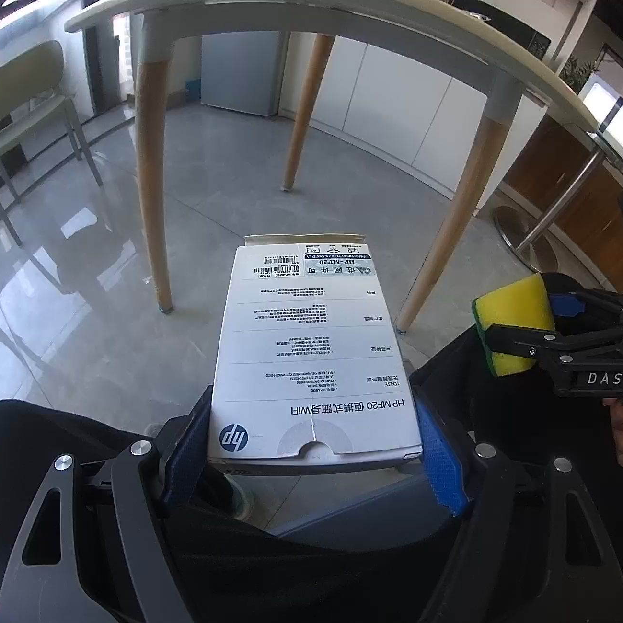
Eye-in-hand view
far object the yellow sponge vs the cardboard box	yellow sponge
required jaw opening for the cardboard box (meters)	0.071
